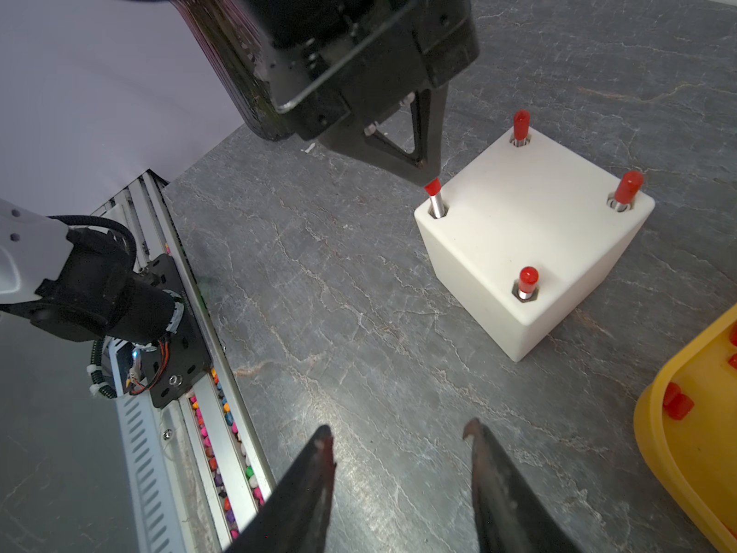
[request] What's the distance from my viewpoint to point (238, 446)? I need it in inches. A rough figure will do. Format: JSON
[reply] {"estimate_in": 13}
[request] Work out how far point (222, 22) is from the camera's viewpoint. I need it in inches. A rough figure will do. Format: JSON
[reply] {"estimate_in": 15}
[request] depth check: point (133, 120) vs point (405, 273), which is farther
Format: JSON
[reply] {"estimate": "point (133, 120)"}
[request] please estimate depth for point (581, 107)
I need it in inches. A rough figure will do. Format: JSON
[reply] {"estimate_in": 13}
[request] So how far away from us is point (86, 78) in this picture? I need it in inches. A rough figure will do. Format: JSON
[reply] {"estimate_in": 19}
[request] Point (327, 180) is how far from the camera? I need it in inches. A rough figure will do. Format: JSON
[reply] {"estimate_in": 17}
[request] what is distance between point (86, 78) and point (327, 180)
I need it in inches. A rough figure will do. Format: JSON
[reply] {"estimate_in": 15}
